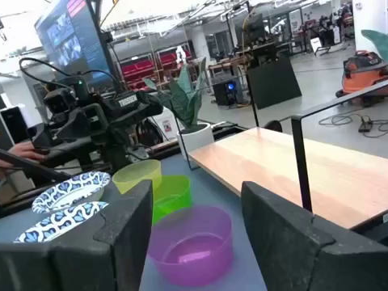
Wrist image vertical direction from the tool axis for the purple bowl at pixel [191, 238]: down
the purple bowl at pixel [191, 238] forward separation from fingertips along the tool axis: 21.8 cm
